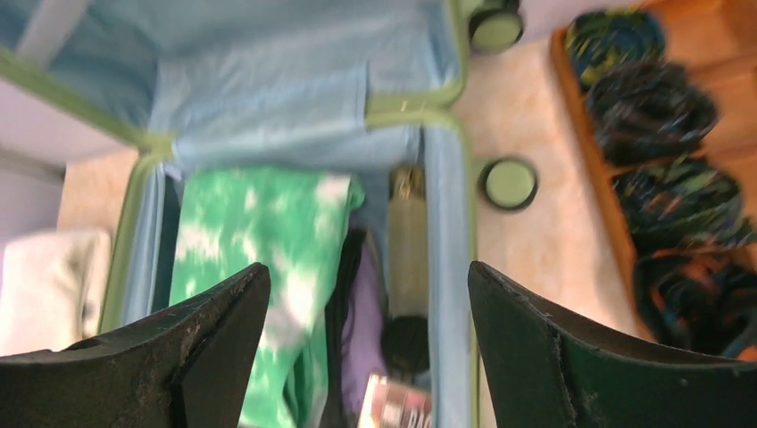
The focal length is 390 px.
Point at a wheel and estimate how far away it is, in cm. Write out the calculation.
Pixel: (508, 178)
Opposite edges: (508, 157), (508, 210)
Apparent size = 210 - 157 = 53 px
Physical size ≈ 6.4 cm
Depth = focal length × physical size / apparent size = 390 × 6.4 / 53 = 47.1 cm
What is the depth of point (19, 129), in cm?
62.6
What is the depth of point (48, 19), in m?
0.316
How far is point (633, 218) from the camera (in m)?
0.340
